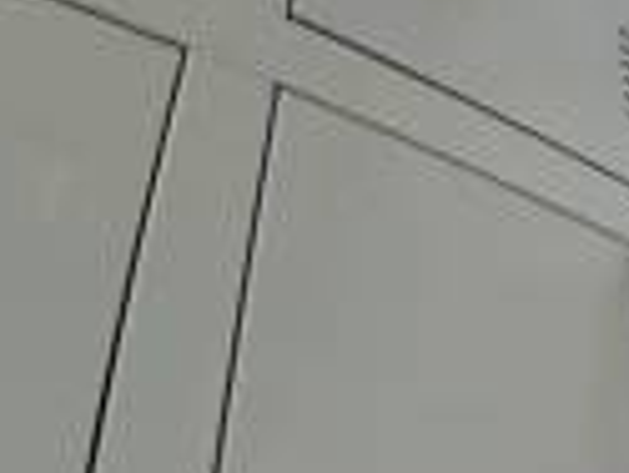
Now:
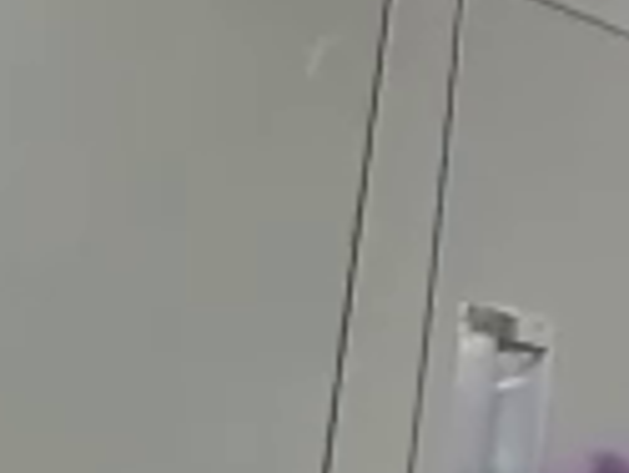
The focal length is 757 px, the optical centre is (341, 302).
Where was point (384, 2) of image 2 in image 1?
[162, 118]
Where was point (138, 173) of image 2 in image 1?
out of view
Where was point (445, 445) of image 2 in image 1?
out of view
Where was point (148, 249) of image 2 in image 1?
out of view
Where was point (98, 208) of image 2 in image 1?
out of view
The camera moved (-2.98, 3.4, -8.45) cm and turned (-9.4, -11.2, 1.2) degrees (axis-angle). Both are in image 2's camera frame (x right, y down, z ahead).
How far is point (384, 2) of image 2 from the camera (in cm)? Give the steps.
Same point in image 1: (162, 118)
Lens distortion: too large to triangulate
Estimated depth: about 29.9 cm
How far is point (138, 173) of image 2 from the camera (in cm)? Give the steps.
Same point in image 1: out of view, so can't triangulate
Estimated depth: about 25.4 cm
